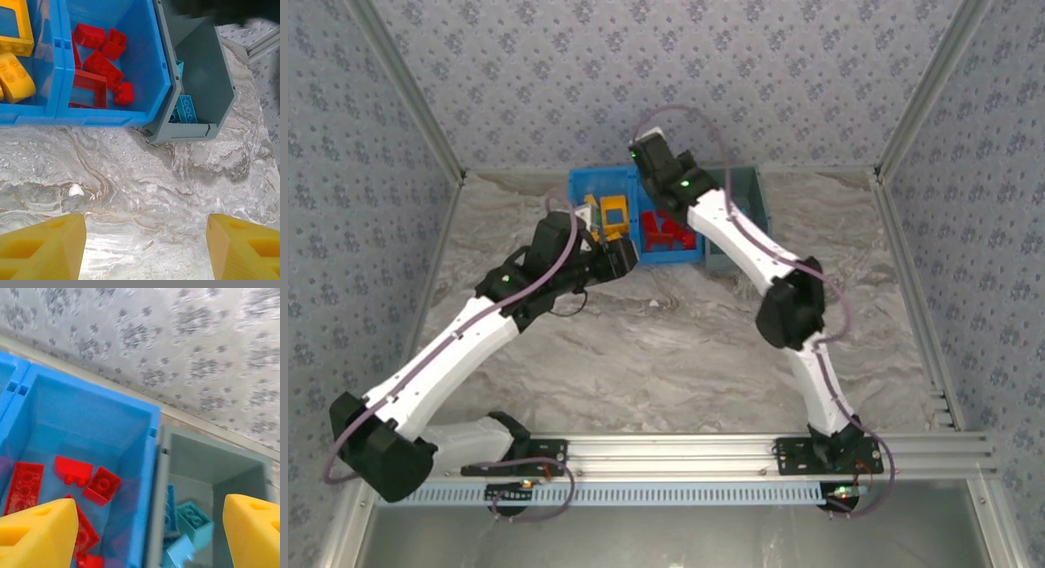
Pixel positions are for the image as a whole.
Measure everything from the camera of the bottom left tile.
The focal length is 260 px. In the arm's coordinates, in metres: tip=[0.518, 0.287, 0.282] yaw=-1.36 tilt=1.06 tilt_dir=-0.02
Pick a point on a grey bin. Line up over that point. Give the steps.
Grey bin: pixel (211, 464)
Spot straight below the gripper: (85, 545)
Error right in the image: about 0.165 m
Error up in the image: about 0.105 m
Image right, in the arm's axes = (cos(yaw), sin(yaw)) = (cos(-1.36), sin(-1.36)) = (0.209, -0.978)
Image up, in the arm's axes = (-sin(yaw), cos(yaw)) = (0.978, 0.209)
Move = error right * image right + error up * image up = 0.165 * (0.209, -0.978) + 0.105 * (0.978, 0.209) = (0.137, -0.139) m
New position = tip + move = (0.518, 0.287) + (0.137, -0.139) = (0.655, 0.148) m
Length of the move = sqrt(0.137^2 + (-0.139)^2) = 0.195 m
Lined up to begin with (within 0.02 m)? 0.195 >= 0.02, so no
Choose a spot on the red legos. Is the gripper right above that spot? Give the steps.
Red legos: pixel (102, 486)
Spot straight below the gripper: (85, 545)
Error right in the image: about 0.024 m
Error up in the image: about 0.073 m
Image right, in the arm's axes = (cos(yaw), sin(yaw)) = (cos(-1.36), sin(-1.36)) = (0.209, -0.978)
Image up, in the arm's axes = (-sin(yaw), cos(yaw)) = (0.978, 0.209)
Move = error right * image right + error up * image up = 0.024 * (0.209, -0.978) + 0.073 * (0.978, 0.209) = (0.076, -0.008) m
New position = tip + move = (0.518, 0.287) + (0.076, -0.008) = (0.594, 0.279) m
Length of the move = sqrt(0.076^2 + (-0.008)^2) = 0.076 m
Lined up (within 0.02 m)? 0.076 >= 0.02, so no
